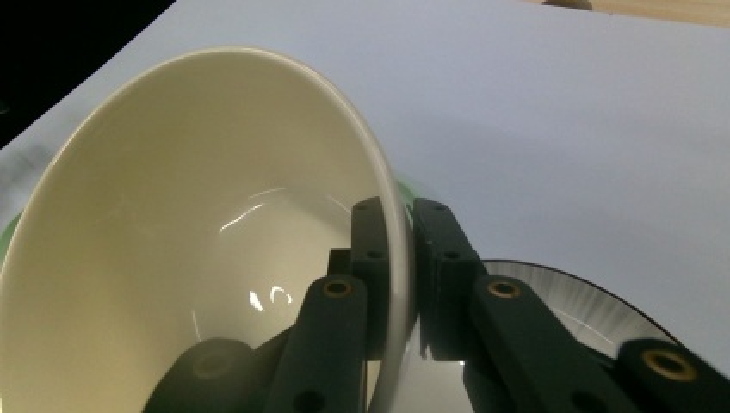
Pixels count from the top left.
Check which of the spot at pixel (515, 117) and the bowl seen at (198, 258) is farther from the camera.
the spot at pixel (515, 117)

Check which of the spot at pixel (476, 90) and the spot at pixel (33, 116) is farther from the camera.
the spot at pixel (33, 116)

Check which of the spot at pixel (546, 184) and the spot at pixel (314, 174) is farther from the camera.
the spot at pixel (546, 184)

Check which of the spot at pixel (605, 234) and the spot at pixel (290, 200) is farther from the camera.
the spot at pixel (605, 234)

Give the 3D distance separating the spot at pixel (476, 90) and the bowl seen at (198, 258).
about 0.241m

